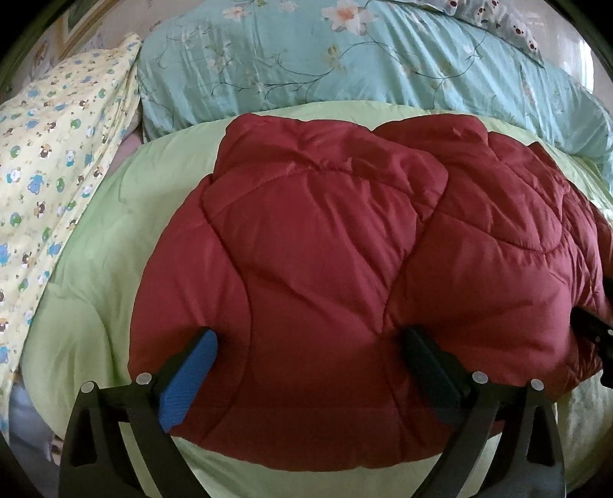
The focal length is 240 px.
Prompt: Which one's nearer, point column 237, row 138 or point column 309, row 175? Reply in plain English.
Response: Looking at point column 237, row 138 and point column 309, row 175, the camera sits closer to point column 309, row 175.

Prompt: What depth would a depth sensor at the camera report for point column 383, row 431? Reply in plain English.
Response: Judging by eye, point column 383, row 431 is 8 cm from the camera.

Prompt: Tell me the distance between the camera and point column 240, row 269. Reply in plain English.
Response: Point column 240, row 269 sits 13 cm from the camera.

Prompt: For this image, determine the depth of point column 321, row 273. Reply in plain English.
Response: The estimated depth of point column 321, row 273 from the camera is 12 cm.

Prompt: Work out how far point column 280, row 233 is from the camera's viewpoint. Reply in plain English.
Response: The z-distance from the camera to point column 280, row 233 is 13 cm.

Prompt: Between point column 309, row 175 and point column 321, row 273, how far is it? Reply in plain English.
Response: The segment joining point column 321, row 273 and point column 309, row 175 has a length of 7 cm.

